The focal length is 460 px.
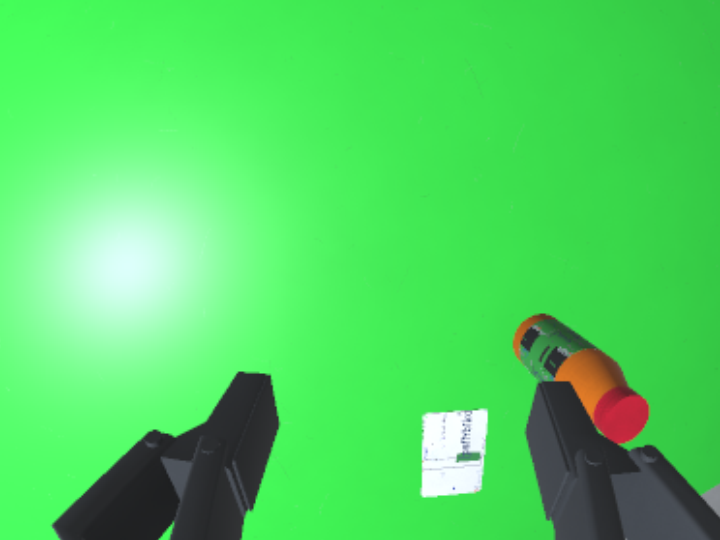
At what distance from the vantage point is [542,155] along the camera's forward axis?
312mm

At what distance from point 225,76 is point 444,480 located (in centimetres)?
36.7

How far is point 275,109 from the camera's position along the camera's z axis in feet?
1.00

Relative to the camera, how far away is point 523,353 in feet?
1.03

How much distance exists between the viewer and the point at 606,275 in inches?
12.93

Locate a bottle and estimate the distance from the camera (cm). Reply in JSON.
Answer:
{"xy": [585, 370], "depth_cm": 23.6}

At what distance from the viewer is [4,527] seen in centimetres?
37.7

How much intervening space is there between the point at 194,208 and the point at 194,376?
0.430 ft

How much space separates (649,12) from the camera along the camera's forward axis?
0.29 metres

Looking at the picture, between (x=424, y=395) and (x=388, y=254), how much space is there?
0.12m

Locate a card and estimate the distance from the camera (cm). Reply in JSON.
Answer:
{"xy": [453, 451], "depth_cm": 35.4}

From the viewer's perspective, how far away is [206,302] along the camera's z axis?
0.33 meters

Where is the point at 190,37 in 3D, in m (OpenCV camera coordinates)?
(-0.127, -0.172, 0.293)

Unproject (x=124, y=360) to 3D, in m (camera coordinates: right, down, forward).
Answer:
(-0.195, 0.072, 0.337)

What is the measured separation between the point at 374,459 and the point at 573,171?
0.919 feet

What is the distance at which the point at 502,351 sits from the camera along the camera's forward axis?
1.111 ft
